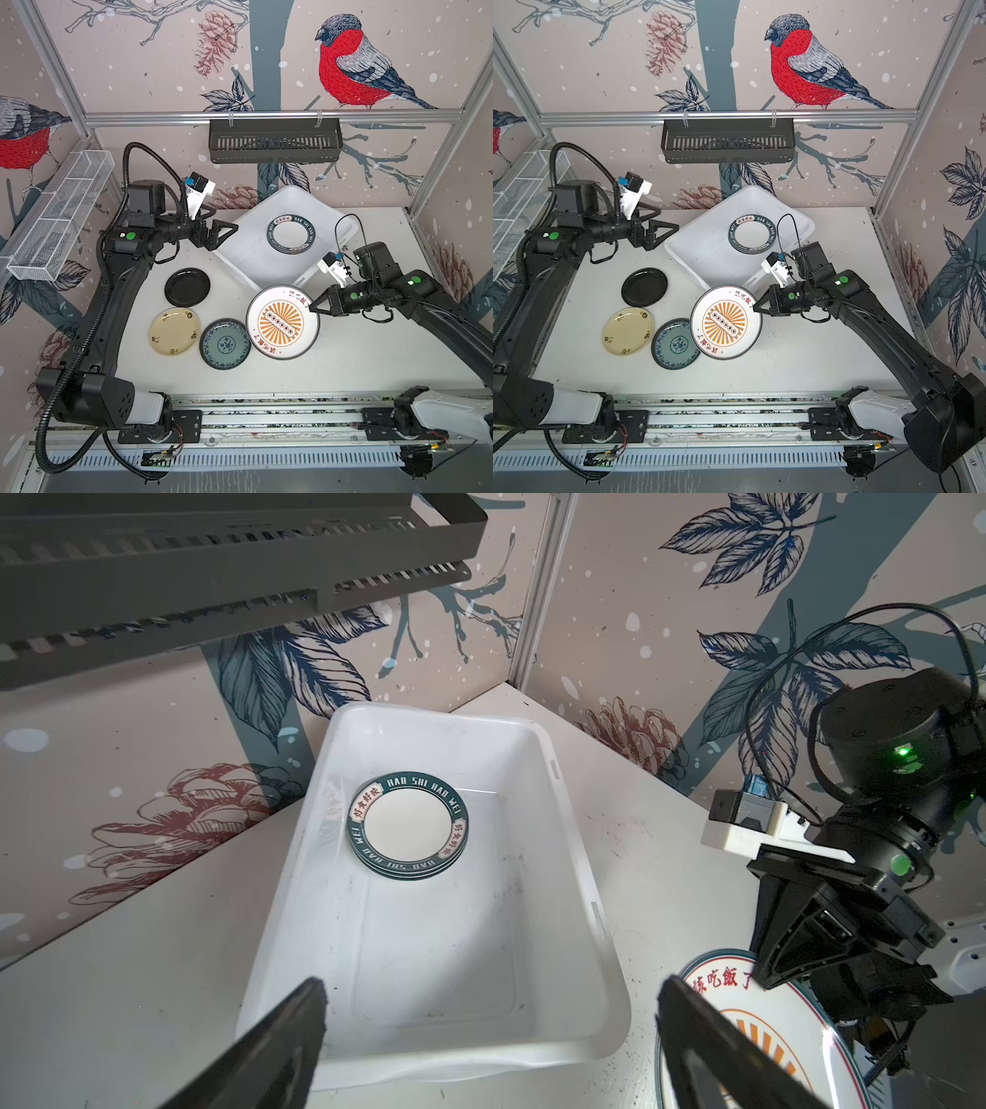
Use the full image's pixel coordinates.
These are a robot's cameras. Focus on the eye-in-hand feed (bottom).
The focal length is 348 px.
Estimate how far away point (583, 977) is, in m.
0.350
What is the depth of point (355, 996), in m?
0.399
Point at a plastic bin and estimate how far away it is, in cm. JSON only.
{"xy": [427, 946], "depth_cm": 44.8}
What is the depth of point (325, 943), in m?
0.414
